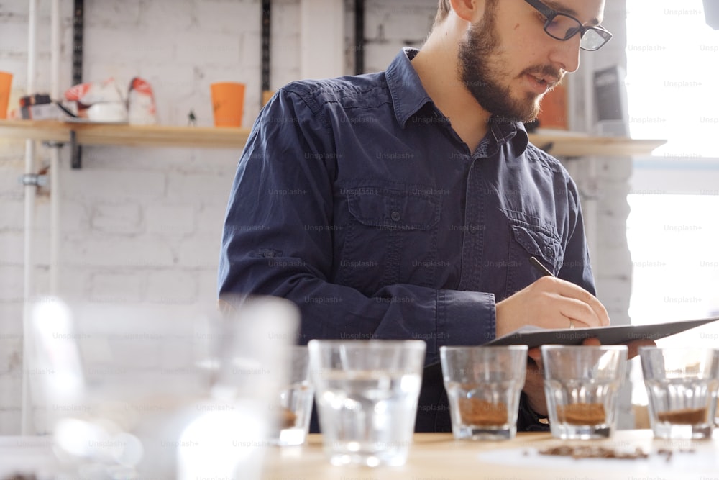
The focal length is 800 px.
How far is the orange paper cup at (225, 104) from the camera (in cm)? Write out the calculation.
Endpoints: (227, 81), (227, 128)
Real span ≈ 15.8 cm
Span in the image = 128 - 81 = 47 px
Depth = focal length × real span / span in the image = 800 × 15.8 / 47 = 268.9 cm
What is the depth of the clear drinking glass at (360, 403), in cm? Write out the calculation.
Endpoints: (368, 340), (368, 466)
Real span ≈ 9.9 cm
Span in the image = 466 - 340 = 126 px
Depth = focal length × real span / span in the image = 800 × 9.9 / 126 = 62.9 cm
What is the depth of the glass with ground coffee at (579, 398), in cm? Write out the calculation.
Endpoints: (584, 345), (584, 440)
Real span ≈ 9.5 cm
Span in the image = 440 - 345 = 95 px
Depth = focal length × real span / span in the image = 800 × 9.5 / 95 = 80.0 cm
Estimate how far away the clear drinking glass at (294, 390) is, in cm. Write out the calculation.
Endpoints: (306, 347), (288, 446)
Real span ≈ 9.6 cm
Span in the image = √((306 - 288)² + (446 - 347)²) = 101 px
Depth = focal length × real span / span in the image = 800 × 9.6 / 101 = 76.0 cm
